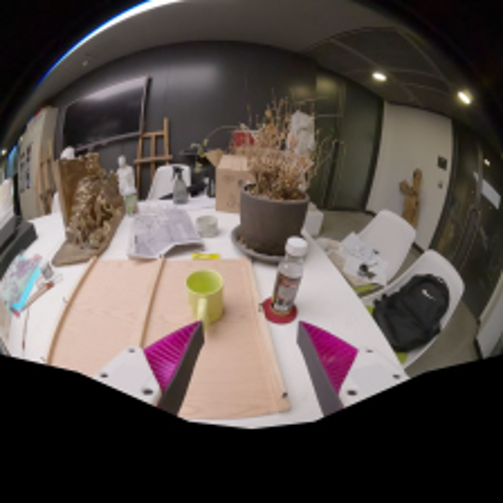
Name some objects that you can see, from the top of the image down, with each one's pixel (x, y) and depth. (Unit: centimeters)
- wooden easel: [140, 160], 201.2 cm
- cardboard box: [232, 174], 84.8 cm
- white chair: [162, 185], 168.0 cm
- brown sculpture: [412, 194], 236.9 cm
- clear plastic bottle: [180, 194], 96.8 cm
- potted dried plant: [275, 207], 54.2 cm
- white chair: [389, 232], 112.6 cm
- newspaper: [156, 232], 71.2 cm
- clear plastic bottle: [290, 272], 38.8 cm
- yellow-green mug: [205, 288], 44.1 cm
- wooden board: [117, 306], 39.8 cm
- red coaster: [270, 315], 44.6 cm

